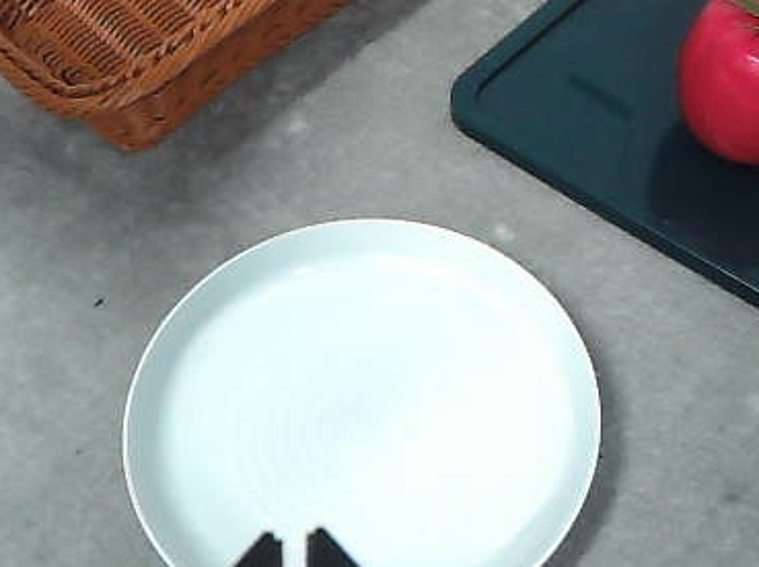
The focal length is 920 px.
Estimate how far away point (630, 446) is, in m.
0.354
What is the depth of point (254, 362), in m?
0.396
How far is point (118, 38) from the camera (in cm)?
52.3
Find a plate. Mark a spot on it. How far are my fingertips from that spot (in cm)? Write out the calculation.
Where the fingertips would meet: at (297, 561), depth ≈ 12.3 cm
Plate: at (367, 381), depth ≈ 38.4 cm
Forward = object depth − fingertip depth = 38.4 − 12.3 = 26.1 cm
Right of the fingertips ≈ 3.1 cm
Down from the fingertips ≈ -1.2 cm
Total distance = √(forward² + right² + down²) = √(26.1² + 3.1² + (-1.2)²) = 26.3 cm
